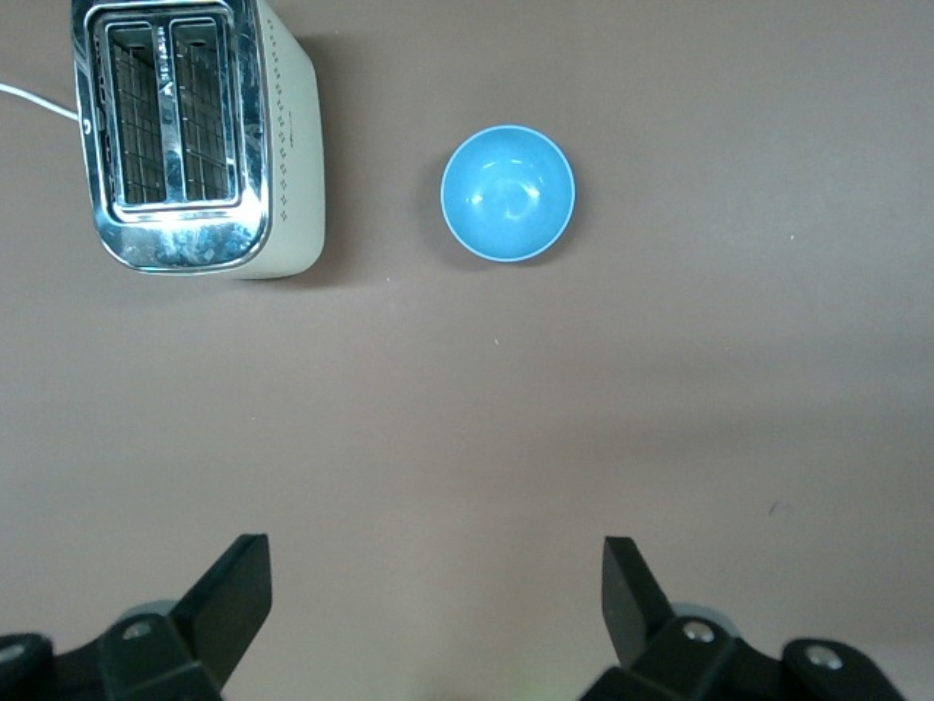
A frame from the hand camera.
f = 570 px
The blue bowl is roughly 13.7 centimetres across.
